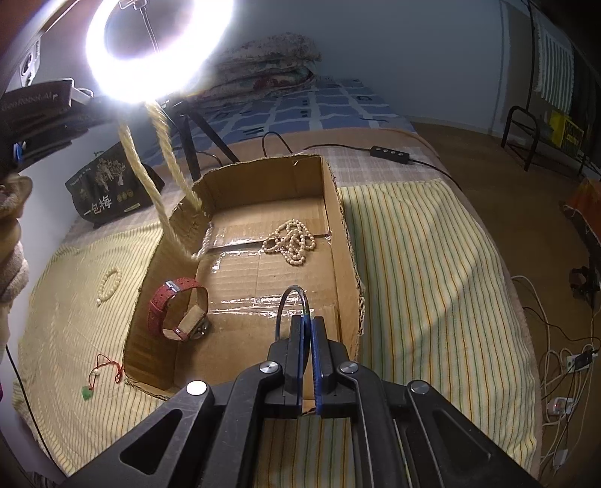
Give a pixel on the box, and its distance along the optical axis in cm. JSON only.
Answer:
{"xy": [263, 177], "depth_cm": 28.1}

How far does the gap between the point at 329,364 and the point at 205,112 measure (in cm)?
121.3

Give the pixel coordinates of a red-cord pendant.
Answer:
(87, 392)

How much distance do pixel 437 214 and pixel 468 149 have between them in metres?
1.338

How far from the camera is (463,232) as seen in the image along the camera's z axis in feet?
0.741

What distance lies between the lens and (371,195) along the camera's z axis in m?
0.286

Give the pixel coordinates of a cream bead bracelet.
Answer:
(109, 285)

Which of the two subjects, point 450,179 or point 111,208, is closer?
point 450,179

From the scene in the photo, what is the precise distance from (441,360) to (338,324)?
9.8 cm

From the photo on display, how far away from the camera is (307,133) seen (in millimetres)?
464

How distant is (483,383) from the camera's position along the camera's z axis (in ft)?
0.437

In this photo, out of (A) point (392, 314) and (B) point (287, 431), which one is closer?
(B) point (287, 431)

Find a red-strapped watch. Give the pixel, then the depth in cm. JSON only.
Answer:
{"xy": [176, 311], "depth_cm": 20.2}

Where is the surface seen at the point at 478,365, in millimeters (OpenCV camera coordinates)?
(156, 92, 144)

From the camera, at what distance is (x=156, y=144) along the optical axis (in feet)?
2.554

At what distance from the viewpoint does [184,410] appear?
5.0 centimetres

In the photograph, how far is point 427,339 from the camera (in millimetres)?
170

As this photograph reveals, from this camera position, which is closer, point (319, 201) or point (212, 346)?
point (212, 346)

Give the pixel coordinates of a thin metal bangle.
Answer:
(285, 298)

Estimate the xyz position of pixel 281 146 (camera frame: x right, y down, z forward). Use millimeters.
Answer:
(-42, -235, 433)

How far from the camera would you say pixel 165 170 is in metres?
0.481

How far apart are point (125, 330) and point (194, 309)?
122 mm
